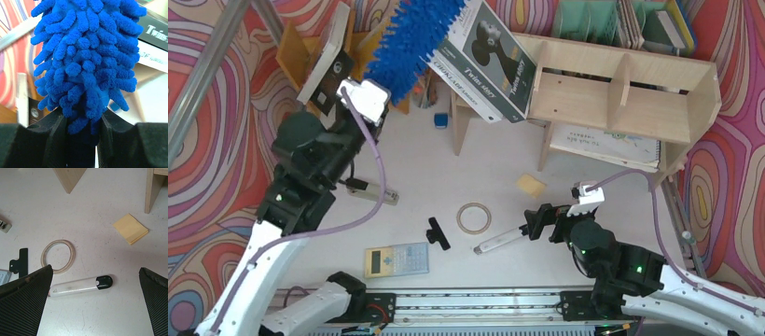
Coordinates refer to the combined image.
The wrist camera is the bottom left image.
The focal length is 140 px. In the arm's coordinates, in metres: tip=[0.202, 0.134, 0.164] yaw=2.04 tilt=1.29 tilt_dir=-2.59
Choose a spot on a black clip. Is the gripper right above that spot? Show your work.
Black clip: at (19, 260)
Going straight down, the gripper lands at: (116, 290)
Gap right in the image: about -0.259 m
Gap up in the image: about 0.083 m
Image right, in the arm's axes = (cos(yaw), sin(yaw)) = (cos(2.04), sin(2.04)) = (-0.452, 0.892)
Image up, in the arm's axes = (-sin(yaw), cos(yaw)) = (-0.892, -0.452)
Move = gap right * image right + gap up * image up = -0.259 * (-0.452, 0.892) + 0.083 * (-0.892, -0.452) = (0.043, -0.269) m
Target = tip + move = (0.202, 0.134) + (0.043, -0.269) = (0.245, -0.135) m
Distance to move = sqrt(0.043^2 + (-0.269)^2) = 0.272 m
Lined up (within 0.02 m)? 0.272 >= 0.02, so no
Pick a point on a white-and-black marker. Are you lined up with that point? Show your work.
White-and-black marker: at (80, 286)
Going straight down, the gripper lands at: (116, 290)
Gap right in the image: about -0.076 m
Gap up in the image: about 0.009 m
Image right, in the arm's axes = (cos(yaw), sin(yaw)) = (cos(2.04), sin(2.04)) = (-0.452, 0.892)
Image up, in the arm's axes = (-sin(yaw), cos(yaw)) = (-0.892, -0.452)
Move = gap right * image right + gap up * image up = -0.076 * (-0.452, 0.892) + 0.009 * (-0.892, -0.452) = (0.026, -0.072) m
Target = tip + move = (0.202, 0.134) + (0.026, -0.072) = (0.228, 0.062) m
Distance to move = sqrt(0.026^2 + (-0.072)^2) = 0.077 m
Lined up (within 0.02 m)? 0.077 >= 0.02, so no
